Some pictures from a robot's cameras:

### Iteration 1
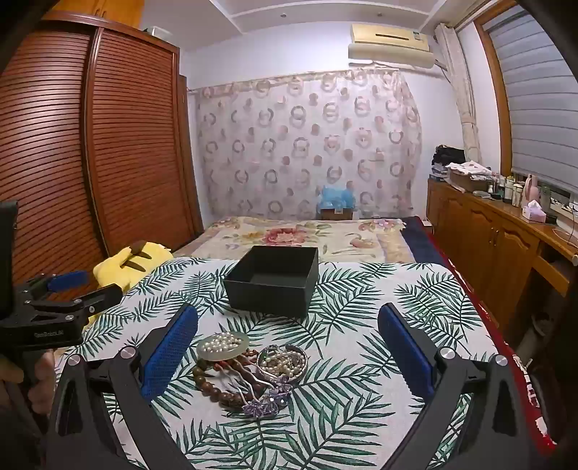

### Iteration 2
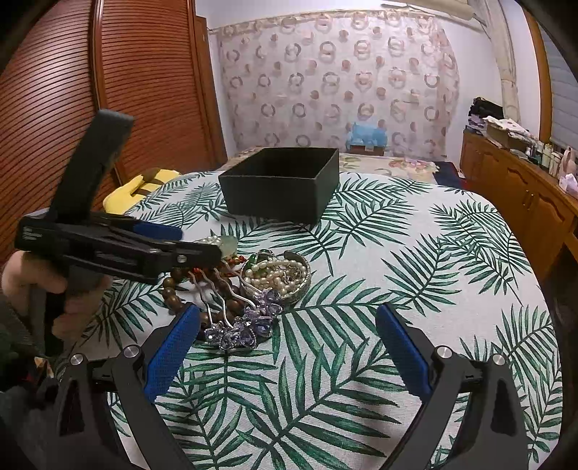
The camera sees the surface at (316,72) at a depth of five feet.
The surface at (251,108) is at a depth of six feet.
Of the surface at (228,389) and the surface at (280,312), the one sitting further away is the surface at (280,312).
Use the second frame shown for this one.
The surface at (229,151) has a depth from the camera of eight feet.
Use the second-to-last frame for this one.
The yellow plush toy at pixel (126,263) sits two feet from the camera.
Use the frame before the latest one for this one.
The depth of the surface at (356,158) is seven feet.
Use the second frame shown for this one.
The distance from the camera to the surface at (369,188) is one foot.
